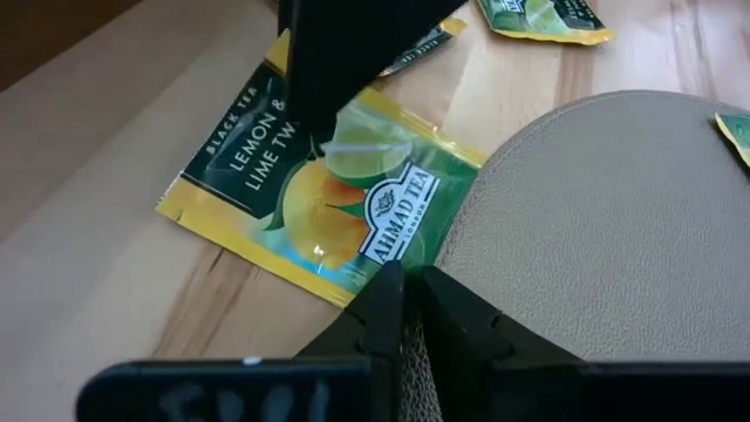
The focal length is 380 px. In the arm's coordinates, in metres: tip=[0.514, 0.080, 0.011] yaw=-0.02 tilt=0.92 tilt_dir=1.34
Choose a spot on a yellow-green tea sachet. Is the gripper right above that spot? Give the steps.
Yellow-green tea sachet: at (328, 188)
Going straight down, the gripper lands at: (413, 280)
Error right in the picture ≈ -0.027 m
Error up in the picture ≈ 0.017 m
Picture right, in the arm's axes = (cos(yaw), sin(yaw)) = (cos(-0.02), sin(-0.02)) = (1.000, -0.020)
Picture up, in the arm's axes = (-sin(yaw), cos(yaw)) = (0.020, 1.000)
Move = error right * picture right + error up * picture up = -0.027 * (1.000, -0.020) + 0.017 * (0.020, 1.000) = (-0.027, 0.018) m
New position = tip + move = (0.514, 0.080) + (-0.027, 0.018) = (0.487, 0.098) m
Length of the move = sqrt((-0.027)^2 + 0.018^2) = 0.032 m
Lined up (within 0.02 m)? 0.032 >= 0.02, so no
